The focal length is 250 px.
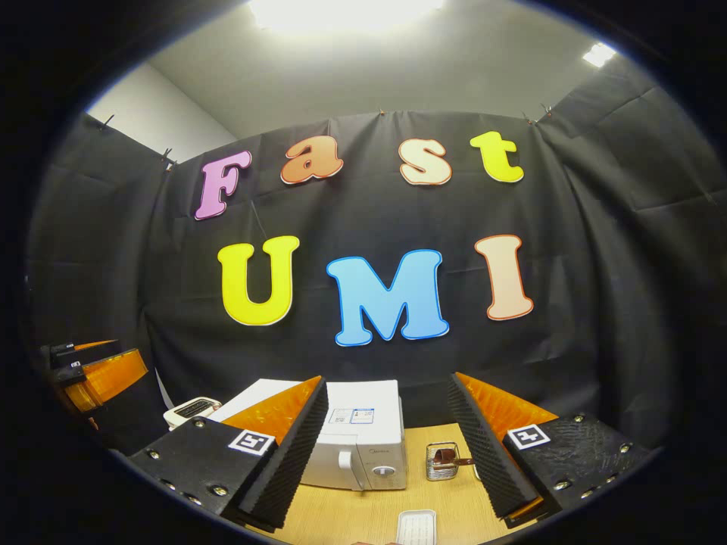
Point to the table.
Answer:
[365, 515]

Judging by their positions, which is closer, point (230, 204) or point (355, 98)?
point (230, 204)

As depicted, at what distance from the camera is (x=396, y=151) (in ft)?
2.554

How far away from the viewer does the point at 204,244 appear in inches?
30.54

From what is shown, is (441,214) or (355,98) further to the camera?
(355,98)

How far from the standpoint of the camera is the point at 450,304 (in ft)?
2.314

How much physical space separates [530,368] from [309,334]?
2.473ft

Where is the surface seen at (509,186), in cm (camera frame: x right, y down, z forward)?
(52.6, -36.4, 72.1)

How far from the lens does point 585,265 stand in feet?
1.896

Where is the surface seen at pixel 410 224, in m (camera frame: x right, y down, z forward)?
(0.148, -0.173, 0.745)

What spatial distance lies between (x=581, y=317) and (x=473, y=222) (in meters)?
0.559

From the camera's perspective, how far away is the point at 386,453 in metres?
0.319

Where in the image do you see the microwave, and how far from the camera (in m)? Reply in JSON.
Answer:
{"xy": [359, 439], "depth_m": 0.338}

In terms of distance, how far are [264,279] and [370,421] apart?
1.897 ft

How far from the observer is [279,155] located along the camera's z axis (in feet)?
2.661

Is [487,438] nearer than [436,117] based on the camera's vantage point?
Yes

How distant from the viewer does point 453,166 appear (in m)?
0.755

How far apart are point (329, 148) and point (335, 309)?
65.3 cm

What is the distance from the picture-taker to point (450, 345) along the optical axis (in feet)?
2.249
